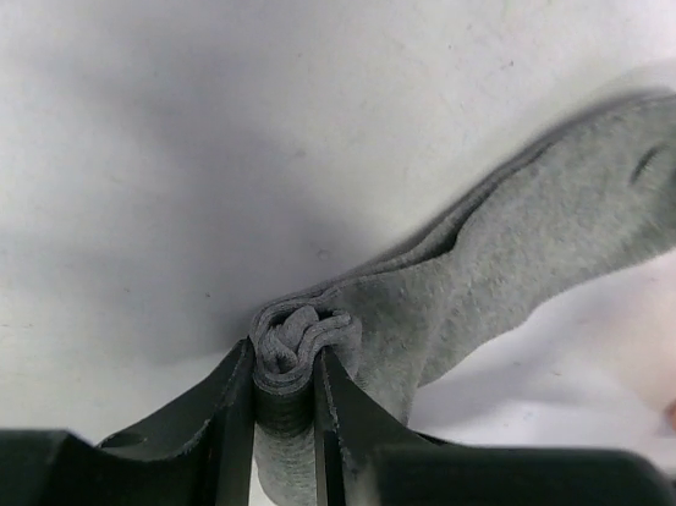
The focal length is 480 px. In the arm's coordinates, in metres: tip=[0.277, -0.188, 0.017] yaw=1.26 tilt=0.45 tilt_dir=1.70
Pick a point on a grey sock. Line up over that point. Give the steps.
Grey sock: pixel (599, 197)
Going straight down, the gripper lands at: (272, 324)
Error right in the picture: about 0.121 m
Error up in the picture: about 0.027 m
Picture right, in the arm's axes = (cos(yaw), sin(yaw)) = (cos(1.26), sin(1.26)) = (0.306, 0.952)
Picture up, in the arm's axes = (-sin(yaw), cos(yaw)) = (-0.952, 0.306)
Move = error right * picture right + error up * picture up = 0.121 * (0.306, 0.952) + 0.027 * (-0.952, 0.306) = (0.011, 0.123) m
Target = tip + move = (0.277, -0.188) + (0.011, 0.123) = (0.288, -0.065) m
Length of the move = sqrt(0.011^2 + 0.123^2) = 0.123 m
Already lined up (within 0.02 m)? 0.123 >= 0.02, so no
